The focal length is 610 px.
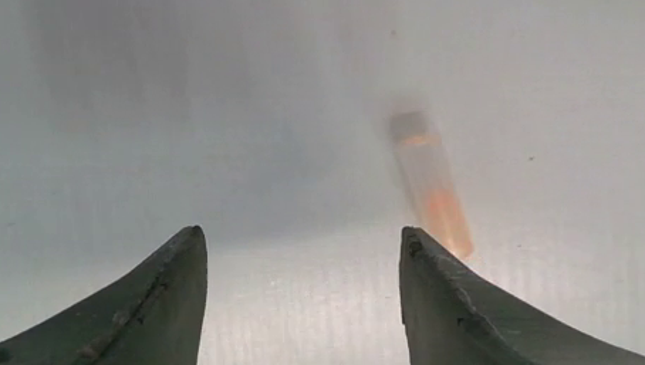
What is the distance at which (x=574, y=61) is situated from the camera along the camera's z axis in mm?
187

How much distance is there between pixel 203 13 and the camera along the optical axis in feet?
0.555

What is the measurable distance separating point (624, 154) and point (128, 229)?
0.156 metres

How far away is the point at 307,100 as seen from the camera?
0.178 metres

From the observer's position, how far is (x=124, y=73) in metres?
0.169

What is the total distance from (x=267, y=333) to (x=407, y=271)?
7.3 cm

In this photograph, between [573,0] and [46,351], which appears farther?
[573,0]

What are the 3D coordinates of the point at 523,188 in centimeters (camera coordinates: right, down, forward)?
(6.3, 0.2, 19.3)

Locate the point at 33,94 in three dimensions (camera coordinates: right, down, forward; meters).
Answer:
(-0.081, -0.025, 0.167)

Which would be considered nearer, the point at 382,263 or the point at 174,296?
the point at 174,296

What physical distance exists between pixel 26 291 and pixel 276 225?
7.6 cm

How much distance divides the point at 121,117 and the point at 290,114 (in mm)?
48

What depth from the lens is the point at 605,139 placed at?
0.193 meters

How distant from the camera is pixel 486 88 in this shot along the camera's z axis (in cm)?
18.5

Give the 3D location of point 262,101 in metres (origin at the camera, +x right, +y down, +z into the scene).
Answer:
(-0.018, -0.024, 0.176)

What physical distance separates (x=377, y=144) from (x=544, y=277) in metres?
0.072

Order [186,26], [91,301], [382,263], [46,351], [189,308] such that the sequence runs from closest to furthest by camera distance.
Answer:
[46,351], [91,301], [189,308], [186,26], [382,263]

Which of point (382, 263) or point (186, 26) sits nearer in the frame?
point (186, 26)

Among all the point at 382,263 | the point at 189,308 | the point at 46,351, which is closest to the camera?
the point at 46,351

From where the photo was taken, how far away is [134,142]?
0.174 metres

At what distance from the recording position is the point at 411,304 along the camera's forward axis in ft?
0.423

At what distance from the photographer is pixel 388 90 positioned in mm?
181

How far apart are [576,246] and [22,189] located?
0.171 m
